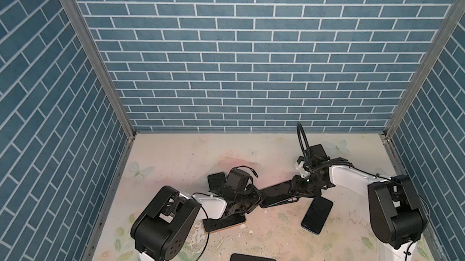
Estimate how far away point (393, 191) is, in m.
0.604
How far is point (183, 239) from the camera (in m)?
0.548
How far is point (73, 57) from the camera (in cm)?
87.8
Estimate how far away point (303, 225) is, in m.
0.940
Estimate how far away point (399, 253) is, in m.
0.576
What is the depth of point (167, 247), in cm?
50.8
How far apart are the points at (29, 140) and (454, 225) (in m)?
1.267
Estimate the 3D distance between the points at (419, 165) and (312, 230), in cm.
51.8
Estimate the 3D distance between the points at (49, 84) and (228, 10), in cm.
57.0
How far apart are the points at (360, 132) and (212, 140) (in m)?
0.691
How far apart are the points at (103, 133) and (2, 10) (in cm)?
50.0
